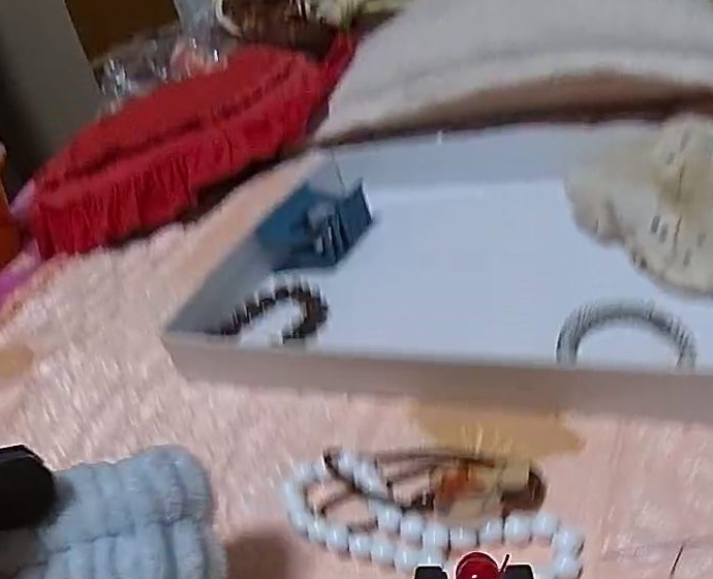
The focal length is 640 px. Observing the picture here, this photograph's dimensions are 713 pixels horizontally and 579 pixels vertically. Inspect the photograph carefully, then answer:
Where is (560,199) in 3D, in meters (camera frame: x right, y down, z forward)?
(0.123, -0.059, 0.377)

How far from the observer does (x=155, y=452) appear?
0.179 m

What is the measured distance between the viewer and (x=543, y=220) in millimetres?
358

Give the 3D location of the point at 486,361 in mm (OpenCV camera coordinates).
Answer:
(48, 26, 233)

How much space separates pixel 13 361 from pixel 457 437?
1.240ft

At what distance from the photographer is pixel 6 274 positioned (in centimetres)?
66.4

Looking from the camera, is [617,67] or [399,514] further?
[617,67]

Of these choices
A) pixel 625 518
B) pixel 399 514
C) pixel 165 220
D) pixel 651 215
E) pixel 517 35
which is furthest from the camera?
pixel 165 220

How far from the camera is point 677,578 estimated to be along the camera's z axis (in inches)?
6.34

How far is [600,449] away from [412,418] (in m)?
0.079

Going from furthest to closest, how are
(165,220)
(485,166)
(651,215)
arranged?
(165,220) > (485,166) > (651,215)

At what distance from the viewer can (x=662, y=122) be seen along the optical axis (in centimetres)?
44.8

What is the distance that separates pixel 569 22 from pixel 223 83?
32.8 centimetres

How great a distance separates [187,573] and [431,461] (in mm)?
107

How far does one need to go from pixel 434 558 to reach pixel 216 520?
0.098 meters

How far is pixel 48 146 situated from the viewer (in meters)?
1.779

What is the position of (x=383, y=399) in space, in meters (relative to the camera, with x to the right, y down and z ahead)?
(0.012, 0.048, 0.274)

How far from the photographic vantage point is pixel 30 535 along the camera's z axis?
0.499 ft

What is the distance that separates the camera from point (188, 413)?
31.3cm

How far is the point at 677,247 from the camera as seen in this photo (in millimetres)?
269

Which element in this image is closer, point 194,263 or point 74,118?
point 194,263

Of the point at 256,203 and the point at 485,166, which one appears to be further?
the point at 256,203
